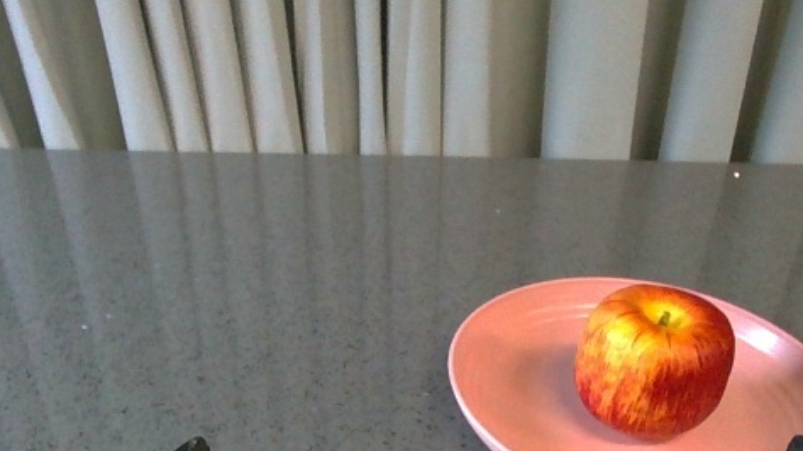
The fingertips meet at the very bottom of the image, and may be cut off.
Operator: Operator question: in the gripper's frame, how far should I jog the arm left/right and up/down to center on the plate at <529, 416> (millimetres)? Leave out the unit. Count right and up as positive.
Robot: (43, -151)
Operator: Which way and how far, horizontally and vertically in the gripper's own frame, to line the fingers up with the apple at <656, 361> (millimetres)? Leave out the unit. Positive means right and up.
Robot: (91, -98)
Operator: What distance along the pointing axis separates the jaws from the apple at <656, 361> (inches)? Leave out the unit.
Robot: 6.4
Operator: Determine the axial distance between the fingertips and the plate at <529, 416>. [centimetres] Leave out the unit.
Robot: 19.1
